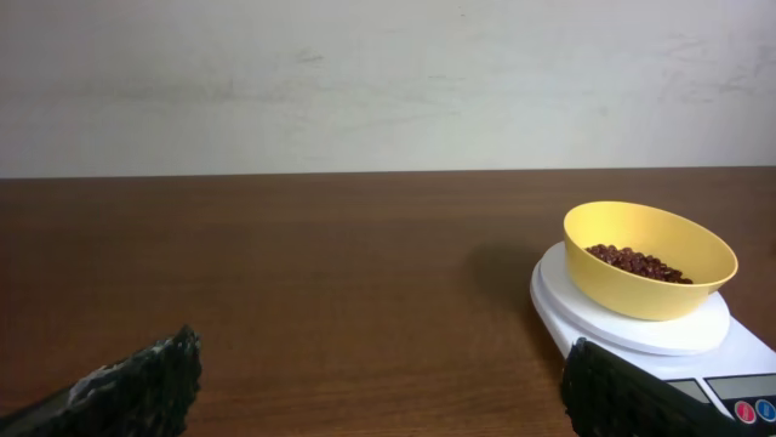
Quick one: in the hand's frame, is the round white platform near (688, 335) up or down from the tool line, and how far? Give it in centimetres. You'd move 13.0 cm down.
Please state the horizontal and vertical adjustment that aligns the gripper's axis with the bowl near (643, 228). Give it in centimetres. Move 23.2 cm right and 9.2 cm down.
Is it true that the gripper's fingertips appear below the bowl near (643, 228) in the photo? Yes.
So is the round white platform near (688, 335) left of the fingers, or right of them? Right.
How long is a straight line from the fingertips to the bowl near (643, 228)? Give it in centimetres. 35.0 cm from the fingertips.
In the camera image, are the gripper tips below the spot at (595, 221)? Yes.
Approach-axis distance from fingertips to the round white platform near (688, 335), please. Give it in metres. The round white platform near (688, 335): 0.149 m.
